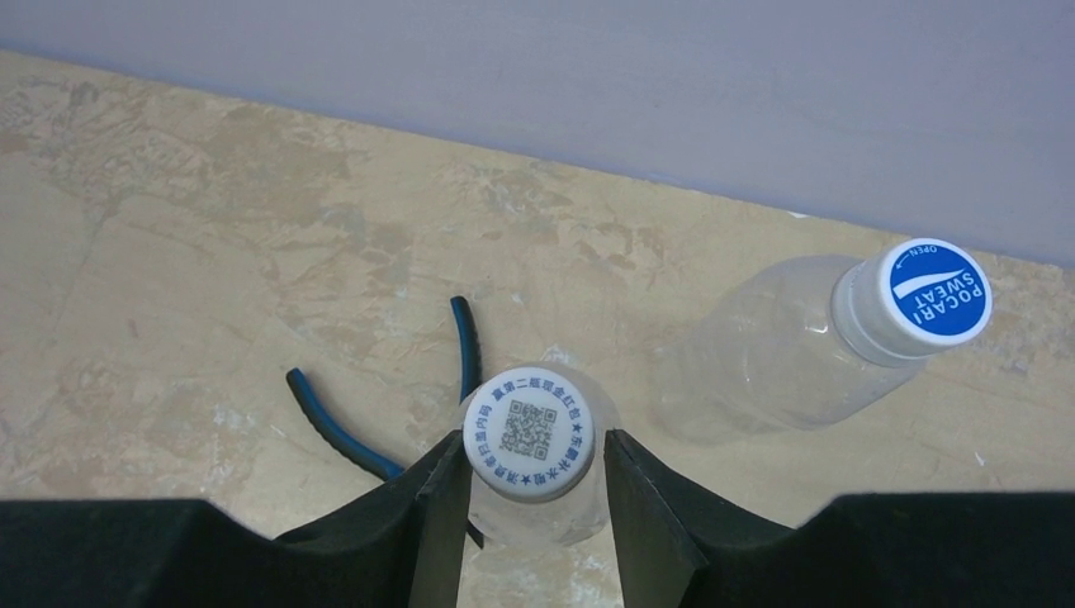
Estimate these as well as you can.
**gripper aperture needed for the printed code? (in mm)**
11

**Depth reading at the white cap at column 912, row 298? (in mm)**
138

